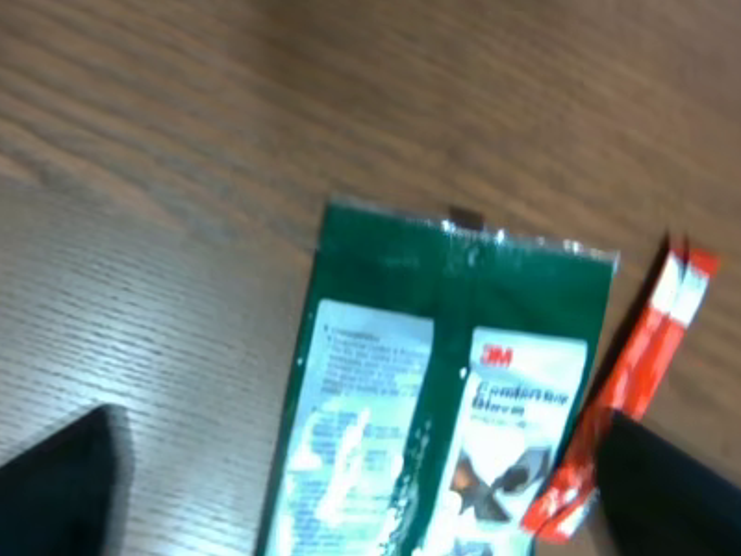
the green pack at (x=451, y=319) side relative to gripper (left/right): right
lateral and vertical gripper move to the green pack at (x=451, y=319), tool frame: right 0.044 m / down 0.079 m
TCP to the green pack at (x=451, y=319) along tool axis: 0.146 m
